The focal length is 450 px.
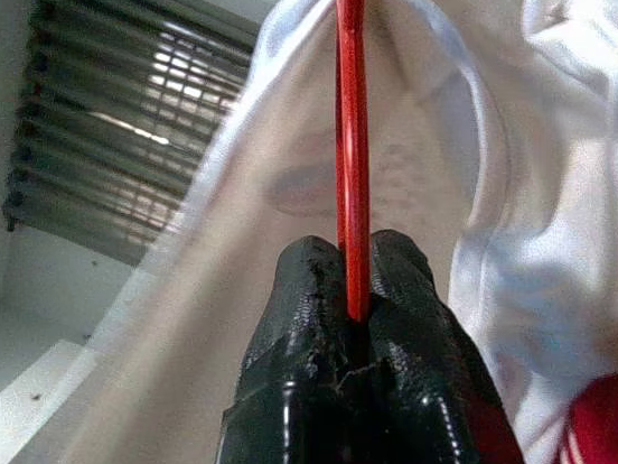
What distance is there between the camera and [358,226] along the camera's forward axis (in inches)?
2.90

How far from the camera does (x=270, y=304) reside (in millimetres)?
75

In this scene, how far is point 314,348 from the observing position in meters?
0.061

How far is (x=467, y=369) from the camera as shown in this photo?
0.062m

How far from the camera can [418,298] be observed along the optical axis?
0.070m

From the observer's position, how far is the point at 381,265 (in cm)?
7.7

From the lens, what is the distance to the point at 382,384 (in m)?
0.061

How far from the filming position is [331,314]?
0.067 m

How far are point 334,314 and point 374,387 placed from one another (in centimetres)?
1.2

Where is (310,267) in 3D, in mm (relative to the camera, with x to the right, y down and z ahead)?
(0, 6, 75)

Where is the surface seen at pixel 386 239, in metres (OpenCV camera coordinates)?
(0.015, 0.001, 0.086)

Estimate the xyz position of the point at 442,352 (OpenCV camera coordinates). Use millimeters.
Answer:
(18, 16, 62)

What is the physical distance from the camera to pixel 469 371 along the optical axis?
0.062 meters
